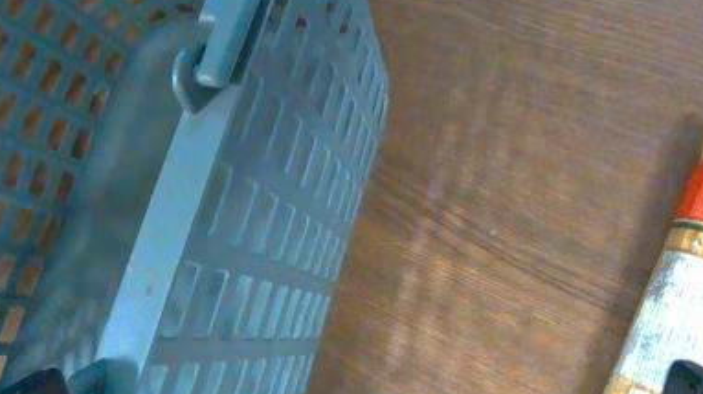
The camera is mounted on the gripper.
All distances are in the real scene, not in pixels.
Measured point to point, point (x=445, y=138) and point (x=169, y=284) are 31.5 centimetres apart.
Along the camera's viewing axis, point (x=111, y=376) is 15.3 centimetres out.
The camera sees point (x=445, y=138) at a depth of 44.2 centimetres.
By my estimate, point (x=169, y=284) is 15.7 centimetres from the camera.
